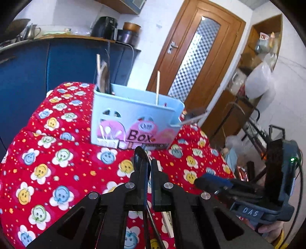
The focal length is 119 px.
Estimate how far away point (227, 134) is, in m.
0.761
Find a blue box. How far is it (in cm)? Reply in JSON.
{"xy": [133, 118], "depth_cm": 20.0}
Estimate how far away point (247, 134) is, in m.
0.372
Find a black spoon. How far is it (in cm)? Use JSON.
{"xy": [140, 157], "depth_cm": 12.2}
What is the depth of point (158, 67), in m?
1.381
